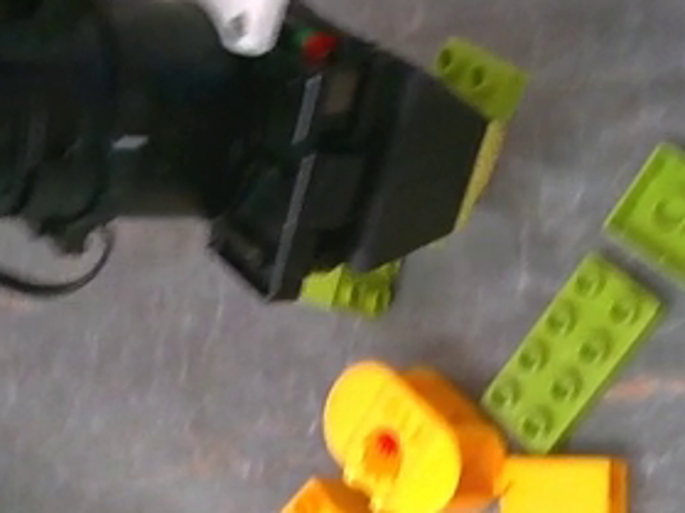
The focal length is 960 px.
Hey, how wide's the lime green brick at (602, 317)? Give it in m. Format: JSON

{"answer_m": 0.032}

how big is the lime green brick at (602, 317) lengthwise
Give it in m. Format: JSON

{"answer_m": 0.065}

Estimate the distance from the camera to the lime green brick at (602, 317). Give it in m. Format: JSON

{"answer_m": 0.315}

